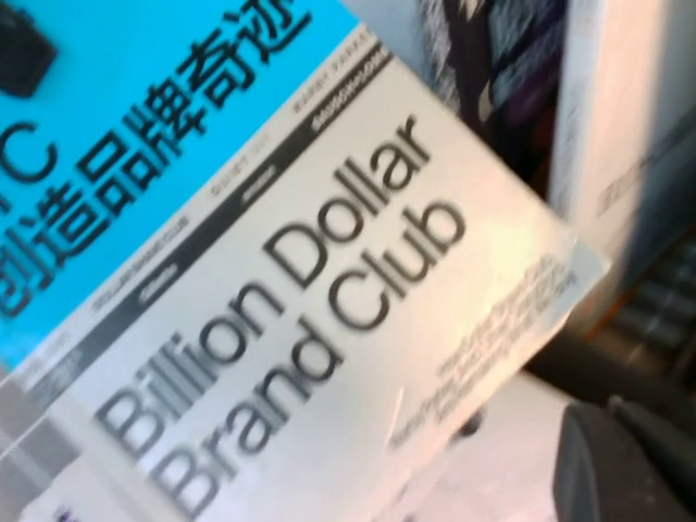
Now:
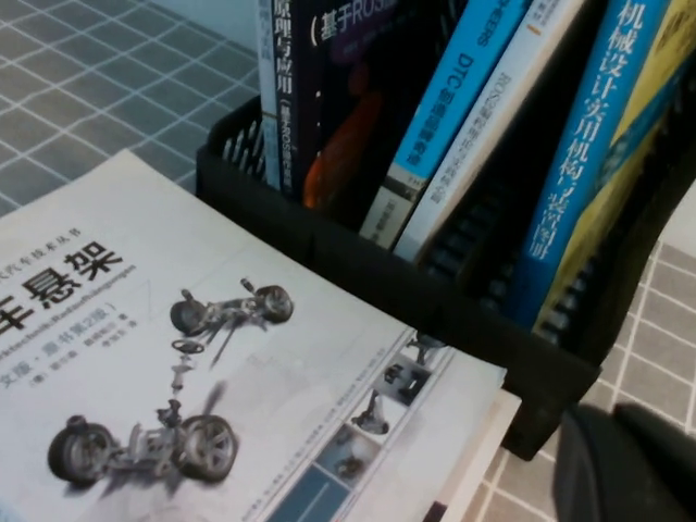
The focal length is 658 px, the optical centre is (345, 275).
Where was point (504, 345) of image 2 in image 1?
out of view
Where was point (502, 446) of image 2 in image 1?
out of view
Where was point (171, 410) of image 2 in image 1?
out of view
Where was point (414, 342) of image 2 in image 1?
hidden
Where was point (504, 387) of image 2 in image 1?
out of view
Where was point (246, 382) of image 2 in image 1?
[446, 506]
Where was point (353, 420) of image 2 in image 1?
out of view
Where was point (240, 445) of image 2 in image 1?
out of view
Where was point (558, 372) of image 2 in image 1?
out of view
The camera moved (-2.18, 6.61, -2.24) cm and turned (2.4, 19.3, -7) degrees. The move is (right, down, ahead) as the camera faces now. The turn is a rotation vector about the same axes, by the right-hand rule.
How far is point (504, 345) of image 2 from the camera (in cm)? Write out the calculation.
Same point in image 1: out of view, so can't triangulate
Depth by eye ~ 34.5 cm
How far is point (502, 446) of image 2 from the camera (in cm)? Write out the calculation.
Same point in image 1: out of view, so can't triangulate
Depth by eye ~ 39.2 cm
